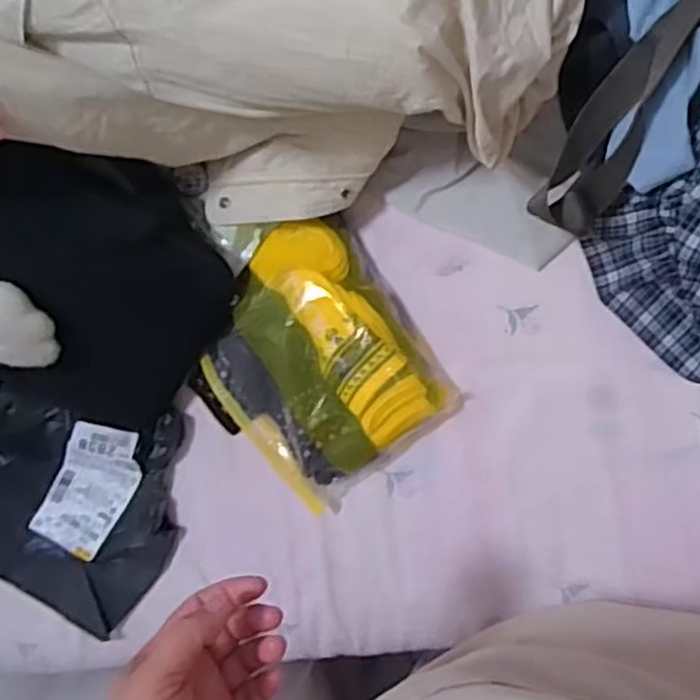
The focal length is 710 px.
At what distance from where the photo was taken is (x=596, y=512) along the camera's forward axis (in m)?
0.672

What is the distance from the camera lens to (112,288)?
0.712 meters

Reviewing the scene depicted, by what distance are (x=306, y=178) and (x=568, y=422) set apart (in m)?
0.339

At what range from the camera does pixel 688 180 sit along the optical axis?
56.5 cm

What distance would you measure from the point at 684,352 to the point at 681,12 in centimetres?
30.0

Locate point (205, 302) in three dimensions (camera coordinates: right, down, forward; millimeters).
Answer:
(-129, -46, 734)

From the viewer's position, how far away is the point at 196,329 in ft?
2.469

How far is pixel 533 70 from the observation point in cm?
50.8

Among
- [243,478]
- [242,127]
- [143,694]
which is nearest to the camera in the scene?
[143,694]

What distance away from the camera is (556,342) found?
67.1 centimetres

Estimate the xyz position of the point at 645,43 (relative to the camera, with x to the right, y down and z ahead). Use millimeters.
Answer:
(248, -258, 552)

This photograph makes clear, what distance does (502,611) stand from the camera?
716mm

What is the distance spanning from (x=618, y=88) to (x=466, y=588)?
0.508 meters

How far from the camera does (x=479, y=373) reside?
27.65 inches

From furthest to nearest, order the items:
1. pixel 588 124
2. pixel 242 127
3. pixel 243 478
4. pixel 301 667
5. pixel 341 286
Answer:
pixel 301 667 → pixel 243 478 → pixel 341 286 → pixel 242 127 → pixel 588 124

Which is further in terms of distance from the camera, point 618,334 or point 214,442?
point 214,442

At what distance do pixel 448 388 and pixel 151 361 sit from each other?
0.976 feet

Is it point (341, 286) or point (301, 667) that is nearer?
point (341, 286)

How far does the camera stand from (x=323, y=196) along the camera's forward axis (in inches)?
26.68

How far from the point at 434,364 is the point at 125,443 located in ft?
1.099

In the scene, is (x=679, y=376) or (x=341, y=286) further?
(x=341, y=286)

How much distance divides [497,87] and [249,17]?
17.4 cm

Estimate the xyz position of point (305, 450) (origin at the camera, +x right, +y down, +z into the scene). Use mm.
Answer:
(-35, 99, 734)
